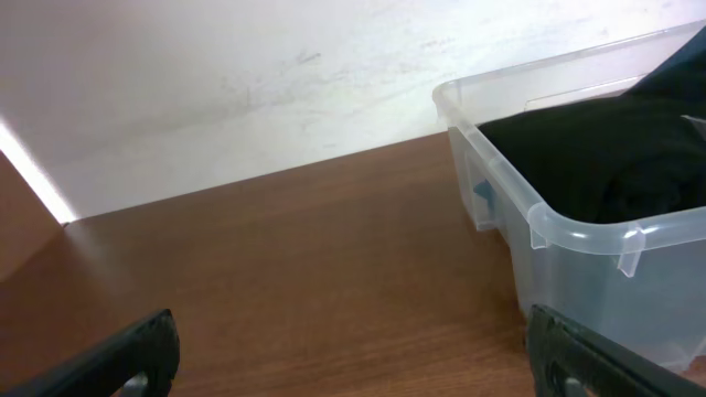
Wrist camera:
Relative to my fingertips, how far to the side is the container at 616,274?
right by 125mm
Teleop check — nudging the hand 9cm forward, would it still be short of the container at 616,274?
no
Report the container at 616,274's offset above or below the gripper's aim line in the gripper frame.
down by 34mm
